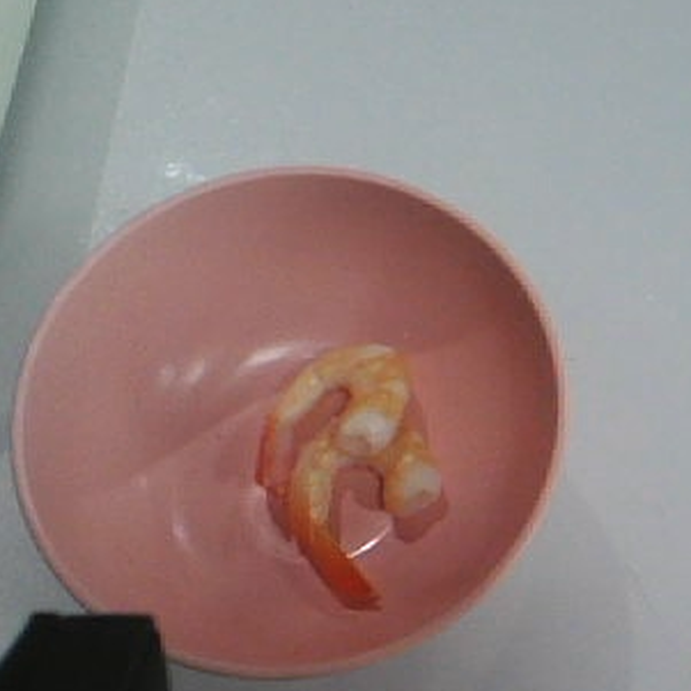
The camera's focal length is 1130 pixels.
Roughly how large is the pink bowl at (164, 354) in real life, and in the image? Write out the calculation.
Actual size ≈ 13.3 cm
Edges: (14, 422), (561, 422)
Size in the image = 561 - 14 = 547 px
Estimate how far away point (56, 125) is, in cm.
39.0
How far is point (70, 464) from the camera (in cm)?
28.7
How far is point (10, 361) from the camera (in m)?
0.351
